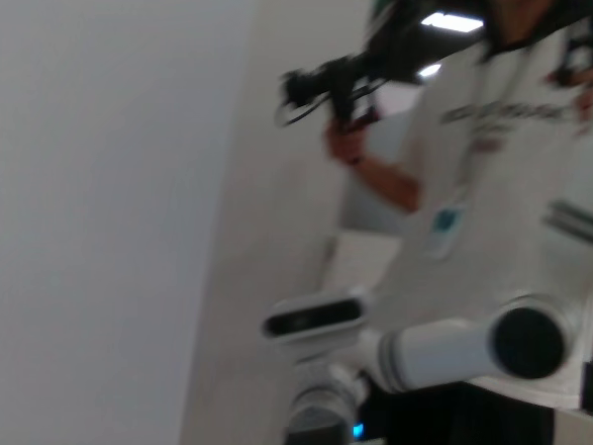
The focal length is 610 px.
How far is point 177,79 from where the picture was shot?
2.649ft

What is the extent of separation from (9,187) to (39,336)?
189 mm

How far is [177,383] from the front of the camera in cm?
80.3

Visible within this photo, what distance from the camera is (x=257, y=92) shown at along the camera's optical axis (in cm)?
181.1

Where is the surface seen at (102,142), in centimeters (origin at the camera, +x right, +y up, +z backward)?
(-24.8, 10.3, -78.6)

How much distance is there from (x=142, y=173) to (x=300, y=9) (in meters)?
1.330

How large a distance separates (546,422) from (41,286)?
0.738m

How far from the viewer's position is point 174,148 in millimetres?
804

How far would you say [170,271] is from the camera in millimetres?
800

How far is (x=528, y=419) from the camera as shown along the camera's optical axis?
0.924 m

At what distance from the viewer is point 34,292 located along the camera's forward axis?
0.766 meters

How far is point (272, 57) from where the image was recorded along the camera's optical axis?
6.198ft

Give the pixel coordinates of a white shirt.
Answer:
(501,206)

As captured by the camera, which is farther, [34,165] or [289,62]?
[289,62]

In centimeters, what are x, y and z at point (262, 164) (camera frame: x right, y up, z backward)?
(-9.7, 16.5, -173.9)

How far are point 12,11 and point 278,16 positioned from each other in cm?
127.3

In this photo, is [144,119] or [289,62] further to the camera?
[289,62]
